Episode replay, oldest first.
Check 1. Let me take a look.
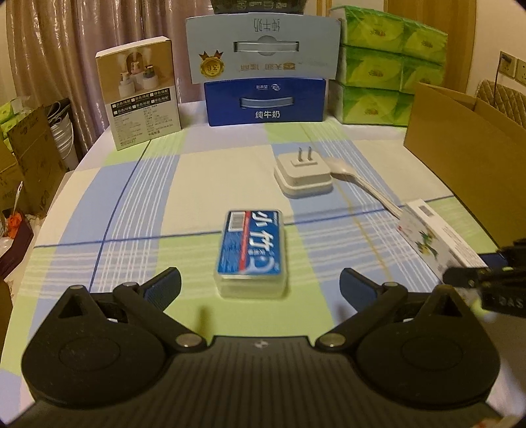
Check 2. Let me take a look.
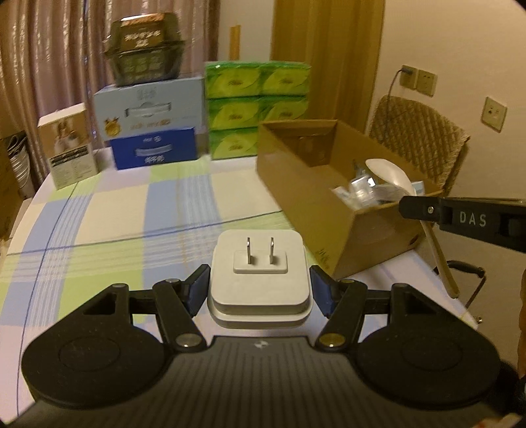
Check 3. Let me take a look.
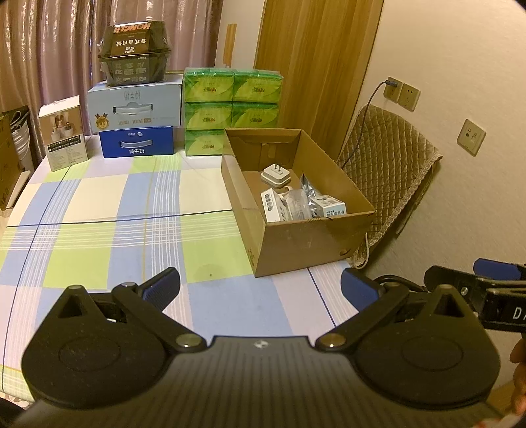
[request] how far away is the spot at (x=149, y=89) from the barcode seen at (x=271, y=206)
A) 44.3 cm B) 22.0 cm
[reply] A
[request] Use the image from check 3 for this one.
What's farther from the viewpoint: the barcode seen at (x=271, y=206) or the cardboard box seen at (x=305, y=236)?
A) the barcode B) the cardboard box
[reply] A
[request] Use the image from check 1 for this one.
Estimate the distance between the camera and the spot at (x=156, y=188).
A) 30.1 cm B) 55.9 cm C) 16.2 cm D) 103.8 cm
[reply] A
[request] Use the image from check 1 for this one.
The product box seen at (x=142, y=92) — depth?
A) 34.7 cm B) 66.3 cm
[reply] A
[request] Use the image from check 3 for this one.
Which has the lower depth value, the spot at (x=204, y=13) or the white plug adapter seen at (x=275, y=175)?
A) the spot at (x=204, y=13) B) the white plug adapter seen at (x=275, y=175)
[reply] B
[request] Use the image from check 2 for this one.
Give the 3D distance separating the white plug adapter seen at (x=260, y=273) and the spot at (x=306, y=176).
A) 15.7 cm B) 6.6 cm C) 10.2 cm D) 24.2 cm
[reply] D
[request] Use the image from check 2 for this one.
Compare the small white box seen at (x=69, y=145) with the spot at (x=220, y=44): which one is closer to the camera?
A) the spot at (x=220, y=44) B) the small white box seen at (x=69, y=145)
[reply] B
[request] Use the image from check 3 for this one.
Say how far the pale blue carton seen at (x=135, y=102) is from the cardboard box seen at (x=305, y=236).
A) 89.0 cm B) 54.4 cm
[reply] B
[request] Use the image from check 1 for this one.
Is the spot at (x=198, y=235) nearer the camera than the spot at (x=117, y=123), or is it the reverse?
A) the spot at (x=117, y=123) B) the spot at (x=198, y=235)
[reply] B
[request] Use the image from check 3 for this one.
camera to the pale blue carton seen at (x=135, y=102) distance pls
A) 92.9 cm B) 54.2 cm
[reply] B
